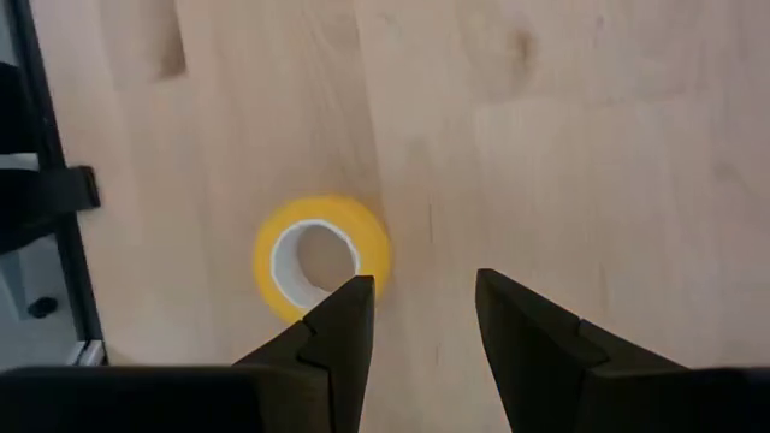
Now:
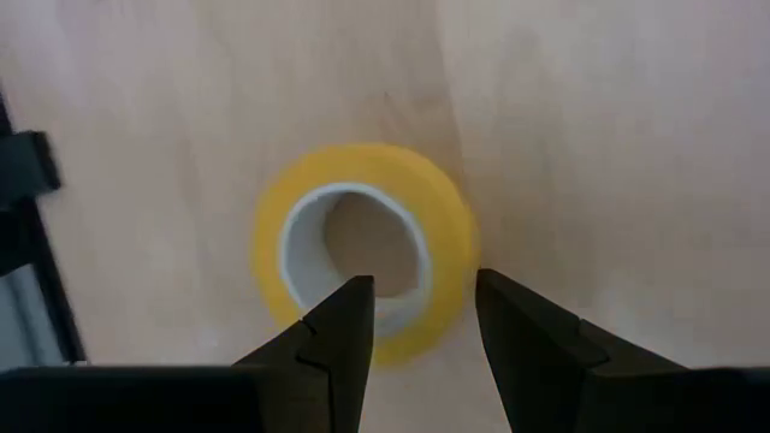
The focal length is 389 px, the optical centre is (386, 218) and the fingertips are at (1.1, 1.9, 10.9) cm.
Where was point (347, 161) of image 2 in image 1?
[315, 208]
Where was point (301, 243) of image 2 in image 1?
[284, 257]
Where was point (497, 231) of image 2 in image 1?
[404, 252]
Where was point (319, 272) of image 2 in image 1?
[294, 276]
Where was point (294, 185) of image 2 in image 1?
[283, 221]
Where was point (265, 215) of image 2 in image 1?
[263, 239]
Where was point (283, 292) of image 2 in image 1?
[274, 290]
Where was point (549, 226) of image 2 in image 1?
[435, 250]
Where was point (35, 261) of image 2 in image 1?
[64, 260]
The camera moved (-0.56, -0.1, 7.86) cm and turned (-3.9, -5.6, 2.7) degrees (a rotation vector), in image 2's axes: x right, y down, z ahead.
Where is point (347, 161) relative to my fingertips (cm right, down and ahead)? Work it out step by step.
Match in image 1: (315, 208)
Lens distortion: small
Corrected for the turn = (315, 208) rotated by (3.9, 5.6, -2.7) degrees = (353, 184)
Disparity in y = 184 - 161 = 23 px
Pixels from centre = 184 - 218 = -34 px
Depth = (focal length * move down - pixels from centre * move ahead) / disparity = (389 * (-0.1) - (-34) * 7.86) / 23 = (-38.9 - (-267.24)) / 23 = 228.34 / 23 = 9.9 cm
Right of the camera = (x - centre x) * depth / focal length = (347 - 386) * 9.9 / 389 = -1.0 cm
Down from the camera = (y - centre y) * depth / focal length = (161 - 218) * 9.9 / 389 = -1.5 cm
From the fingertips = (right, down, depth) - fingertips = (-1.0, -1.5, 9.9) - (1.1, 1.9, 10.9) = (-2.1, -3.4, -1.0) cm
Between the fingers? no
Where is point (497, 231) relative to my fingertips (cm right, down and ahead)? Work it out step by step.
Match in image 1: (404, 252)
Lens distortion: small
Corrected for the turn = (404, 252) rotated by (3.9, 5.6, -2.7) degrees = (443, 224)
Disparity in x = 443 - 497 = -54 px
Pixels from centre = 443 - 386 = 57 px
Depth = (focal length * move right - pixels from centre * move ahead) / disparity = (389 * (-0.56) - 57 * 7.86) / (-54) = (-217.84 - 448.02) / (-54) = -665.86 / (-54) = 12.3 cm
Right of the camera = (x - centre x) * depth / focal length = (497 - 386) * 12.3 / 389 = 3.5 cm
Down from the camera = (y - centre y) * depth / focal length = (231 - 218) * 12.3 / 389 = 0.4 cm
From the fingertips = (right, down, depth) - fingertips = (3.5, 0.4, 12.3) - (1.1, 1.9, 10.9) = (2.4, -1.5, 1.4) cm
Between the fingers? no
